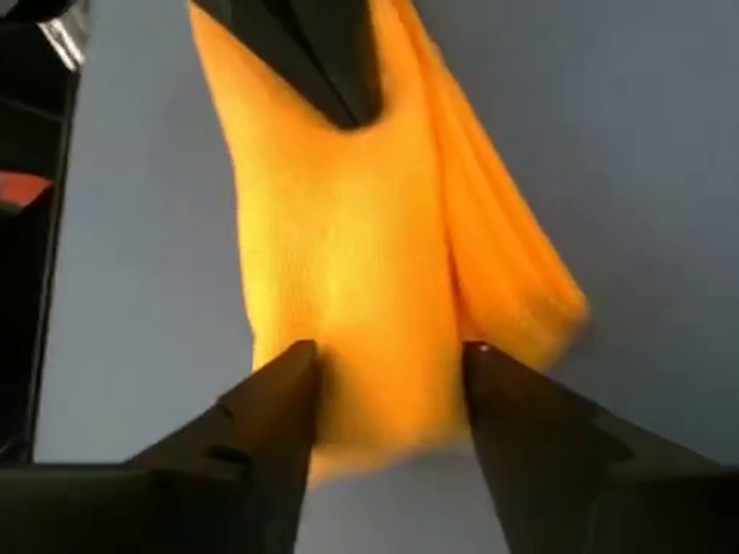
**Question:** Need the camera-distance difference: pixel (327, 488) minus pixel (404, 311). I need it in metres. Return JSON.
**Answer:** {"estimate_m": 0.041}

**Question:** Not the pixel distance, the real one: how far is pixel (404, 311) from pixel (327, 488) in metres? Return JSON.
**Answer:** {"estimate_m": 0.072}

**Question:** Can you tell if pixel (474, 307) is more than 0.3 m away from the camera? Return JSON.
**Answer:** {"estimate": false}

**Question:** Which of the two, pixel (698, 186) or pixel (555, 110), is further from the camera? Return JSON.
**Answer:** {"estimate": "pixel (555, 110)"}

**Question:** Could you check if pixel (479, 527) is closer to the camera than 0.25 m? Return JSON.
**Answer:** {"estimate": true}

